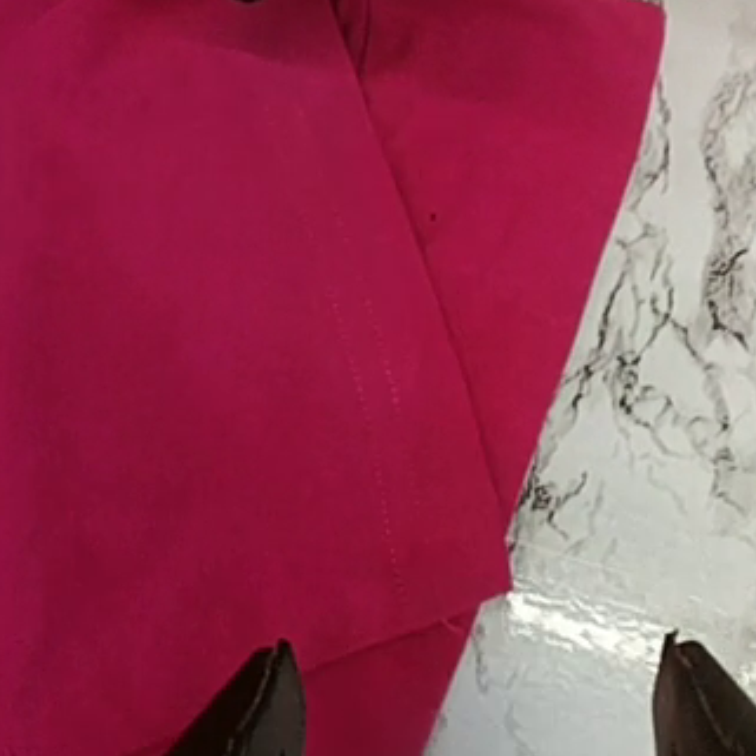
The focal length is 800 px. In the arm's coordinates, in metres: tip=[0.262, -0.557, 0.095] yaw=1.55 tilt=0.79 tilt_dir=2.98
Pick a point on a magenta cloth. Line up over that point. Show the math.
Magenta cloth: pixel (60, 354)
Going straight down, the gripper lands at: (439, 635)
Gap right in the picture ≈ -0.087 m
Gap up in the picture ≈ 0.059 m
Picture right, in the arm's axes = (cos(yaw), sin(yaw)) = (cos(1.55), sin(1.55)) = (0.021, 1.000)
Picture up, in the arm's axes = (-sin(yaw), cos(yaw)) = (-1.000, 0.021)
Move = gap right × picture right + gap up × picture up = -0.087 × (0.021, 1.000) + 0.059 × (-1.000, 0.021) = (-0.061, -0.086) m
New position = tip + move = (0.262, -0.557) + (-0.061, -0.086) = (0.201, -0.643) m
Distance to move = √((-0.061)² + (-0.086)²) = 0.105 m
Lined up before moving (within 0.02 m)? 0.105 ≥ 0.02, so no
